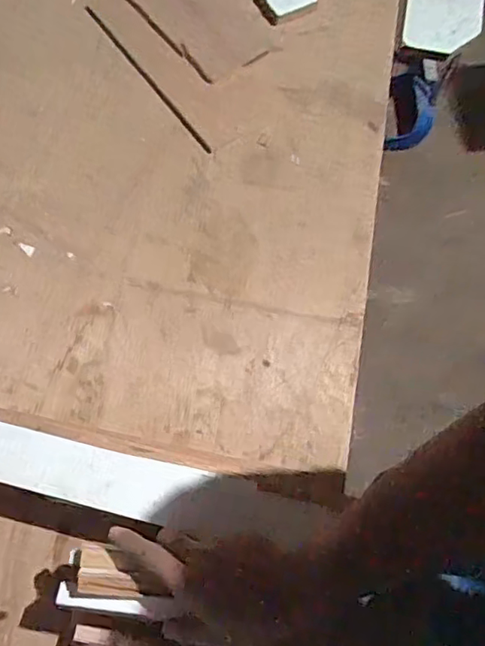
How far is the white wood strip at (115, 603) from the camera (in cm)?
51.1
